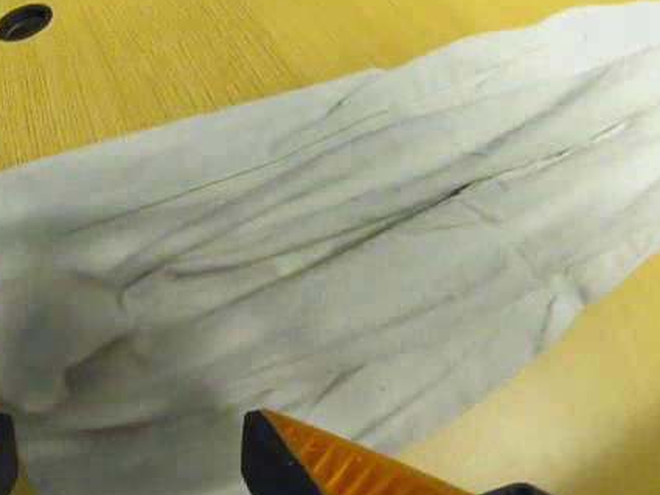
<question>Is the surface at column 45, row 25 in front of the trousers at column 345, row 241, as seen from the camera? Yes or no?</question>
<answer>no</answer>
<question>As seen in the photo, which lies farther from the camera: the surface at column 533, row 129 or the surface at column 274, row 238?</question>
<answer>surface at column 533, row 129</answer>
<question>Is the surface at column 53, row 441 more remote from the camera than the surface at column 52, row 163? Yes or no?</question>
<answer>no</answer>
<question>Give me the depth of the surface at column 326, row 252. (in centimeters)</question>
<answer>25.0</answer>
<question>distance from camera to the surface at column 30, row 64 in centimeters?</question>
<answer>29.5</answer>
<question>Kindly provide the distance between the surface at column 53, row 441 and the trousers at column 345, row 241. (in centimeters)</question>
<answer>17.8</answer>
